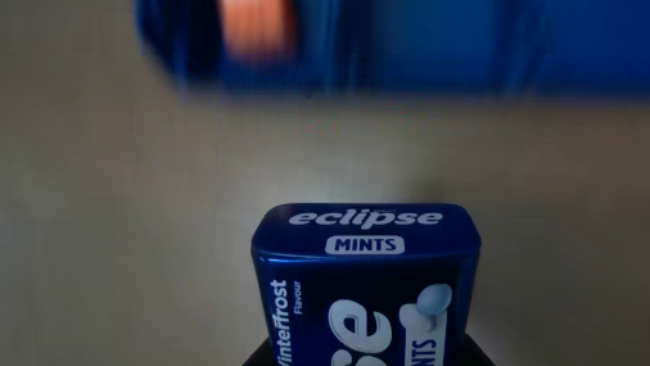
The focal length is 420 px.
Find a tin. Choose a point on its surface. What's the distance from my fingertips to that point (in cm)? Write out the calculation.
Where the fingertips would meet: pixel (379, 336), depth ≈ 9.9 cm
Tin: pixel (369, 292), depth ≈ 6.4 cm
Forward = object depth - fingertip depth = 6.4 - 9.9 = -3.5 cm
Right of the fingertips ≈ -0.2 cm
Down from the fingertips ≈ -1.8 cm
Total distance = √(forward² + right² + down²) = √((-3.5)² + (-0.2)² + (-1.8)²) = 3.9 cm
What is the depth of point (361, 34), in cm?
25.9
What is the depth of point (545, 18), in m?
0.252
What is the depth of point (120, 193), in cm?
28.4
